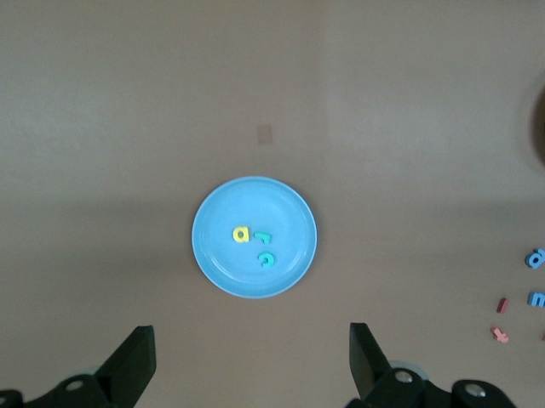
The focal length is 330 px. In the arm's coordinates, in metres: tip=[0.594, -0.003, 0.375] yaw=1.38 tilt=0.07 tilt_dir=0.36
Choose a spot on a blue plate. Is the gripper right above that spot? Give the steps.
Blue plate: pixel (254, 237)
Spot straight below the gripper: (260, 211)
Gap right in the image: about -0.011 m
Gap up in the image: about -0.044 m
Image right, in the arm's axes = (cos(yaw), sin(yaw)) = (cos(1.38), sin(1.38)) = (0.190, 0.982)
Image up, in the arm's axes = (-sin(yaw), cos(yaw)) = (-0.982, 0.190)
Move = gap right * image right + gap up * image up = -0.011 * (0.190, 0.982) + (-0.044) * (-0.982, 0.190) = (0.041, -0.019) m
New position = tip + move = (0.594, -0.003) + (0.041, -0.019) = (0.635, -0.022) m
Distance to move = sqrt(0.041^2 + (-0.019)^2) = 0.045 m
Lined up (within 0.02 m)? 0.045 >= 0.02, so no
